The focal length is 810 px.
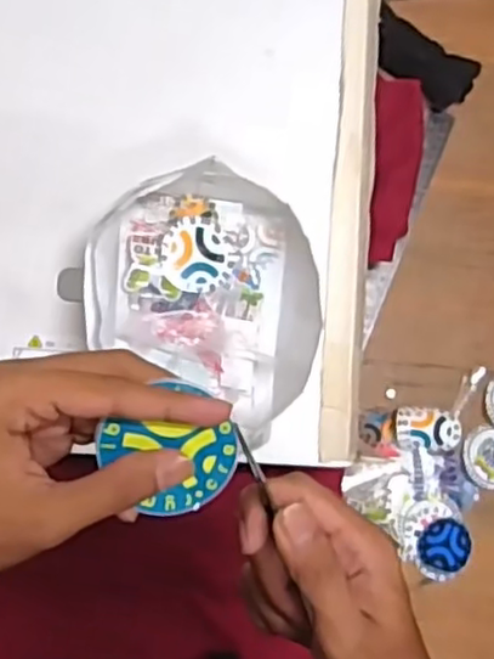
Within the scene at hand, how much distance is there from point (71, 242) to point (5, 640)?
0.366 meters

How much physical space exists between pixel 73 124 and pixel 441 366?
1.361 feet

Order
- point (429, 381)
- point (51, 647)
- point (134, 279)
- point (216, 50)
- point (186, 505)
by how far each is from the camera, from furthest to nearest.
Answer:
point (429, 381) → point (51, 647) → point (216, 50) → point (134, 279) → point (186, 505)

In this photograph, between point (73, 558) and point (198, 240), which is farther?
point (73, 558)

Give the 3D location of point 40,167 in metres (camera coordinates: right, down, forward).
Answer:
(-0.149, -0.116, 0.586)

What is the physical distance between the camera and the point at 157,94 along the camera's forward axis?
0.612m

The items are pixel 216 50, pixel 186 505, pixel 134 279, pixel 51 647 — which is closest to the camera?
pixel 186 505

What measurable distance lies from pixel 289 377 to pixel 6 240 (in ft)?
0.740

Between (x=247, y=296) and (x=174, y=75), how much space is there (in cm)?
17.5

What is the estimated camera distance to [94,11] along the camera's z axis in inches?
24.05

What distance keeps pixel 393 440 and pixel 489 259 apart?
0.659 ft

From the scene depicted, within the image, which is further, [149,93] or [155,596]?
[155,596]

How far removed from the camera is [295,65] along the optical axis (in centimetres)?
63.3

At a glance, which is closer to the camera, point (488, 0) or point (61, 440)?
point (61, 440)

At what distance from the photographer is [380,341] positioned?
791 mm

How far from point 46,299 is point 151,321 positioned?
7.7 cm

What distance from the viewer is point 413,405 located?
77.6 centimetres

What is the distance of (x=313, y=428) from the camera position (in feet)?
1.937

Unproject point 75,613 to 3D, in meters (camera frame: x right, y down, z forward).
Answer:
(-0.157, 0.260, 0.709)

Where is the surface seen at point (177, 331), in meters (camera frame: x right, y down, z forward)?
(-0.050, 0.002, 0.577)

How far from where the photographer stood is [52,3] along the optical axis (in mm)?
605

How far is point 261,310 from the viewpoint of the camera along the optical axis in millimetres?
596

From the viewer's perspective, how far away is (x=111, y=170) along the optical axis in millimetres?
596
